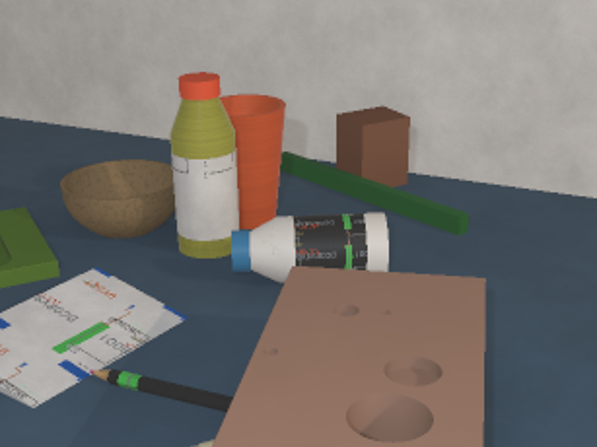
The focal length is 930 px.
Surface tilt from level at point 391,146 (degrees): 90
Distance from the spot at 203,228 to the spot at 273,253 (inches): 3.2
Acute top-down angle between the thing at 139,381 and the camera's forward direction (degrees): 66
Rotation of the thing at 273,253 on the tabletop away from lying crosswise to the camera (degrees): 3
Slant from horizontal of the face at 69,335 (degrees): 10
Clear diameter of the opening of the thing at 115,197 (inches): 3.7
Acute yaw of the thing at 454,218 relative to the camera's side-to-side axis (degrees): 49
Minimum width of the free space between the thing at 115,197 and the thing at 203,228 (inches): 0.5
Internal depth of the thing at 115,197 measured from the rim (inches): 1.4
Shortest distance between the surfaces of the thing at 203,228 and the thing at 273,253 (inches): 1.2
